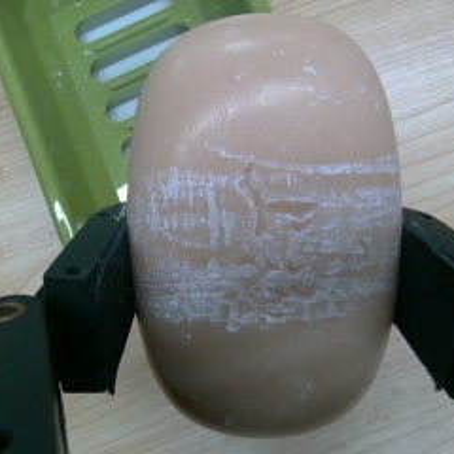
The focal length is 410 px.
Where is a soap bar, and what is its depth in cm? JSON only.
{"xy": [265, 188], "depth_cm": 6.5}
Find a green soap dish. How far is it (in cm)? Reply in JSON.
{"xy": [76, 50], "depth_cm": 16.5}
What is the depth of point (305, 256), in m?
0.07
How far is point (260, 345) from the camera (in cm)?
7.1
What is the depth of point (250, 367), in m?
0.07
